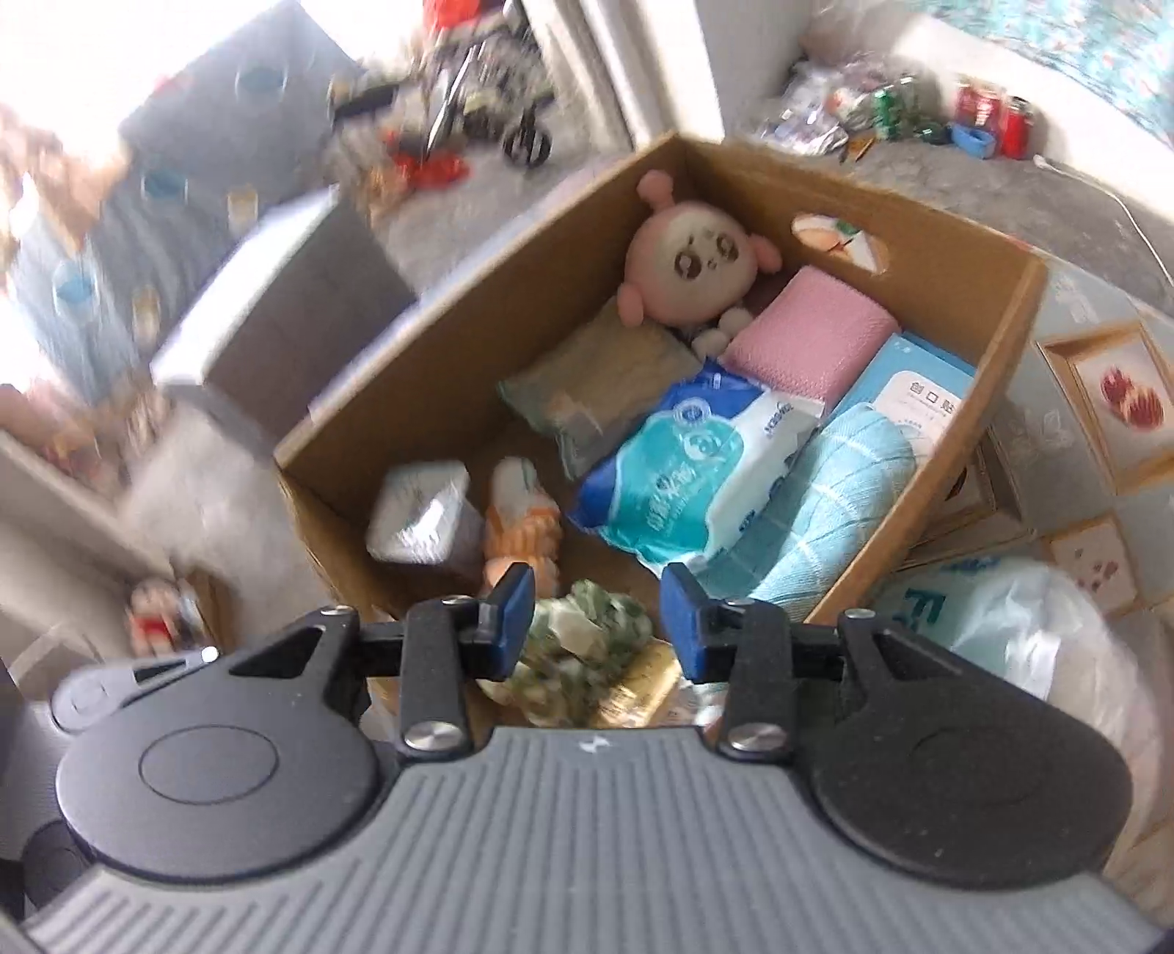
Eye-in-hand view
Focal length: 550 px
Q1. Where is the cardboard box at (955, 282) relative to the blue wipes pack in the image, left or right?
A1. right

Q2. Is the blue wipes pack narrow enough to be grasped by fingers that can open only to 120 millimeters?
A2. yes

Q3. Along the camera's axes, how far is it from the cardboard box at (955, 282) to the pink plush doll at (690, 266) in each of left/right, up/down and forward/back? (in millimeters) Use signs: + is right and down and forward.
A3. [-158, -24, 89]

Q4. Picture-wise, is the pink plush doll up or down from the blue wipes pack?
A4. up

